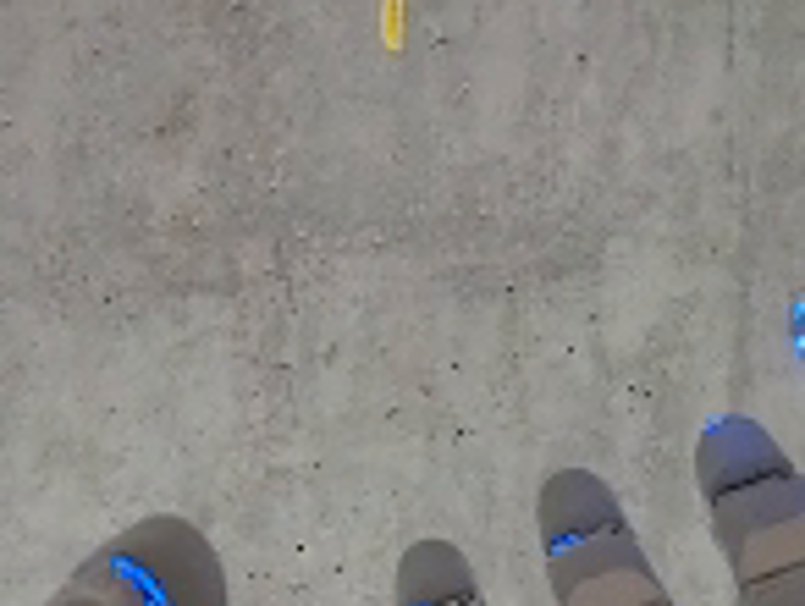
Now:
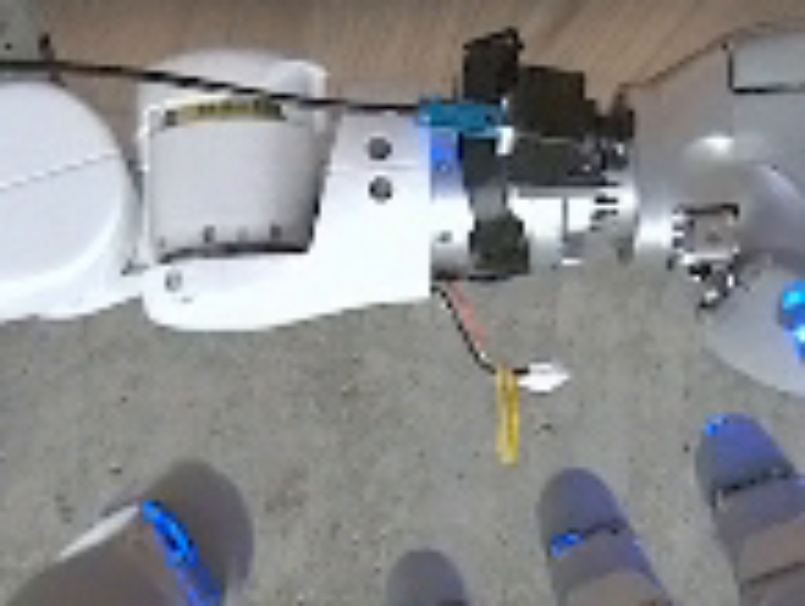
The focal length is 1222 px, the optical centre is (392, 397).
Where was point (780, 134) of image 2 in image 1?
out of view
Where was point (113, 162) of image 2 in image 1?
out of view
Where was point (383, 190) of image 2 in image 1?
out of view
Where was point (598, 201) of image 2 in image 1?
out of view
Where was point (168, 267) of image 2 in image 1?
out of view
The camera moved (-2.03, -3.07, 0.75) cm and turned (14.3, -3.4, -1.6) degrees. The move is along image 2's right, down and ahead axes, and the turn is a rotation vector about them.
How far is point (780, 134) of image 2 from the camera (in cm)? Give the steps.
In image 1: out of view, so can't triangulate
Depth ~ 44.0 cm
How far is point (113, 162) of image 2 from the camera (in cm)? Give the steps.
In image 1: out of view, so can't triangulate
Depth ~ 46.8 cm
